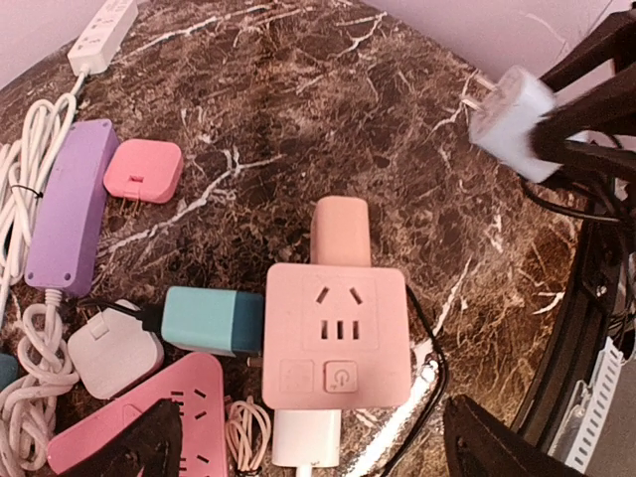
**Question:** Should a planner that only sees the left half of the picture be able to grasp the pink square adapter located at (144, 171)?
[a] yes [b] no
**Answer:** a

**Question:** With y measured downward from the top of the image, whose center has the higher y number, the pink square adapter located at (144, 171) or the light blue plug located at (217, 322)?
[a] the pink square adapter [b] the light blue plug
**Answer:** b

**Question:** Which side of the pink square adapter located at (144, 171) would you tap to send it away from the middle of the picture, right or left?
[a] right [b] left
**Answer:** a

